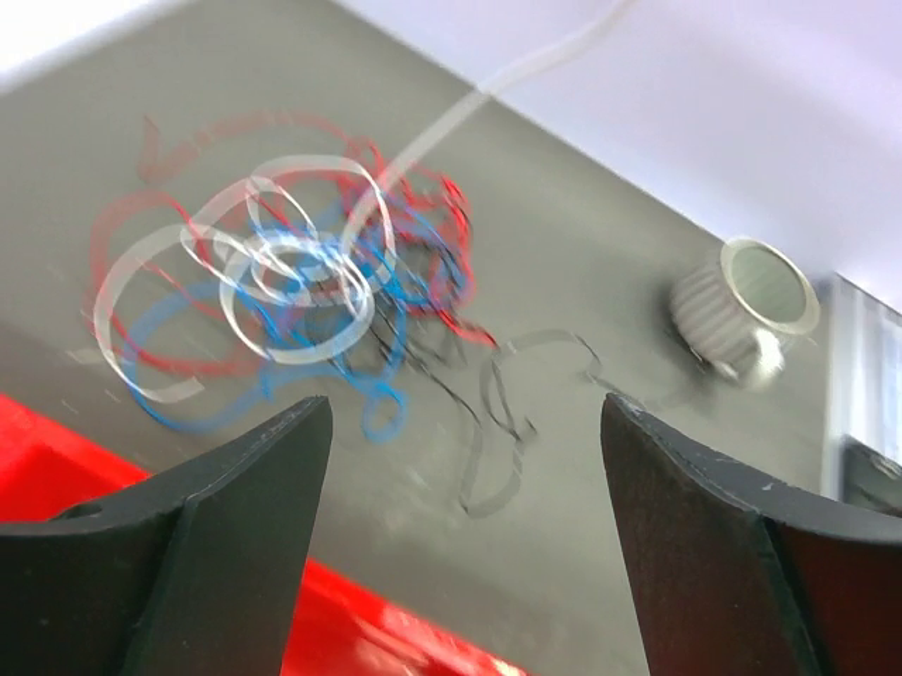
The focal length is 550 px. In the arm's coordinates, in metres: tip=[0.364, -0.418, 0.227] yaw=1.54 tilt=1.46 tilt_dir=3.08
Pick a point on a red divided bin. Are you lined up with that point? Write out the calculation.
Red divided bin: pixel (348, 633)
Going straight down, the gripper lands at: (358, 561)
Error right in the picture ≈ -0.008 m
Error up in the picture ≈ -0.041 m
Picture right, in the arm's axes = (cos(yaw), sin(yaw)) = (cos(1.54), sin(1.54)) = (0.031, 1.000)
Picture up, in the arm's axes = (-sin(yaw), cos(yaw)) = (-1.000, 0.031)
Move = error right × picture right + error up × picture up = -0.008 × (0.031, 1.000) + (-0.041) × (-1.000, 0.031) = (0.041, -0.009) m
Target = tip + move = (0.364, -0.418) + (0.041, -0.009) = (0.405, -0.427) m
Length of the move = √(0.041² + (-0.009)²) = 0.042 m
Lined up (within 0.02 m)? 0.042 ≥ 0.02, so no
